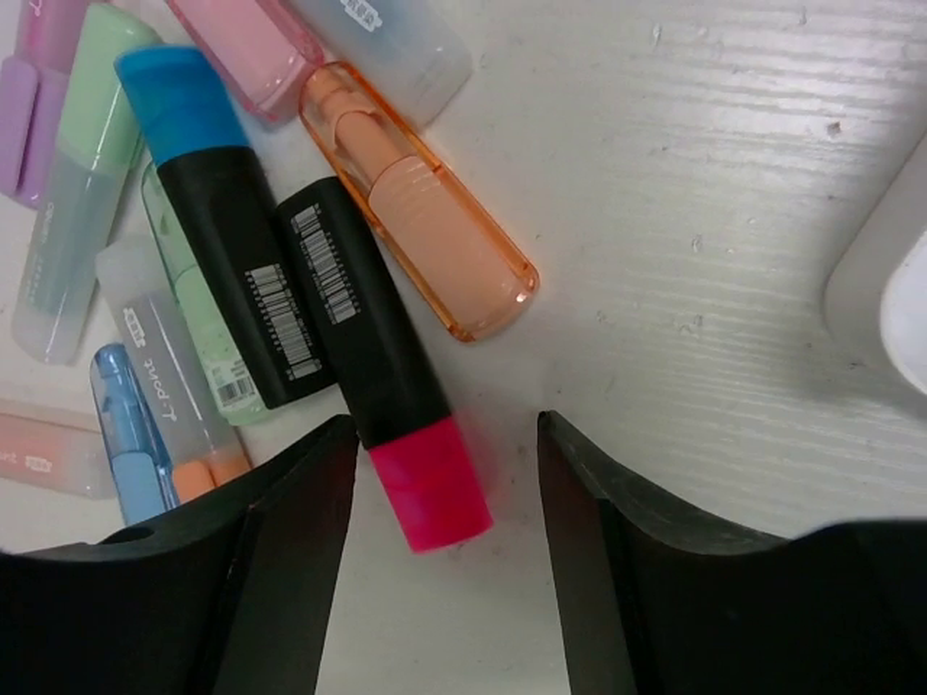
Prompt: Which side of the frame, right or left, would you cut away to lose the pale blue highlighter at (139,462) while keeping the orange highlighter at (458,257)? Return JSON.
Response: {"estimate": "left"}

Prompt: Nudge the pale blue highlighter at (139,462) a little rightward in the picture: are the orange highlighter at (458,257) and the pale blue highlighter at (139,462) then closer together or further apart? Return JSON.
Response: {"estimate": "closer together"}

